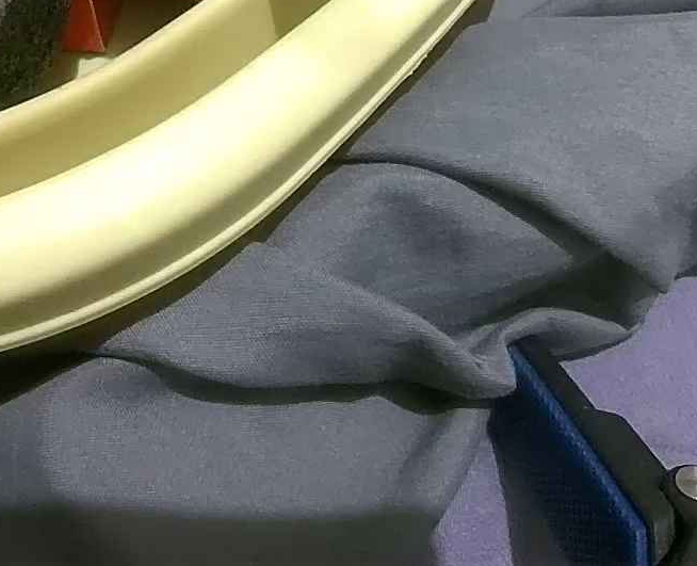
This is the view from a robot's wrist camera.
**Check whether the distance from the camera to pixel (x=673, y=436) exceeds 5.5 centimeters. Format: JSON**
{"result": true}

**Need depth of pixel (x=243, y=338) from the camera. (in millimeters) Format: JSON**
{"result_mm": 100}

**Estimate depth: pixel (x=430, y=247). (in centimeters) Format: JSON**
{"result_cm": 11.2}

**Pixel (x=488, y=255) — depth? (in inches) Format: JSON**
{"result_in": 4.5}

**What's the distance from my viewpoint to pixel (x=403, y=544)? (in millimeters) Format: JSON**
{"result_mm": 102}

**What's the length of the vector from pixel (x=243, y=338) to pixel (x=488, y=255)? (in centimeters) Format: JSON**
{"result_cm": 4.4}

